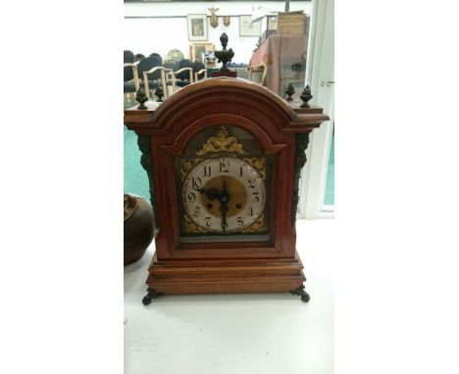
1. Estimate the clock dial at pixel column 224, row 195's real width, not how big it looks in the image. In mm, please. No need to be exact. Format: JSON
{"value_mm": 157}
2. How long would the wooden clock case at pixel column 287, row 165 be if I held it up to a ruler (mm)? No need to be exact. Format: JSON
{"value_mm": 392}
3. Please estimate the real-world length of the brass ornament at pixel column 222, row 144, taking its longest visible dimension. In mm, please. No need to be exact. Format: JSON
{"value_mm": 82}
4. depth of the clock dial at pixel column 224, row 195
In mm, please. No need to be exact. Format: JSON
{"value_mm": 726}
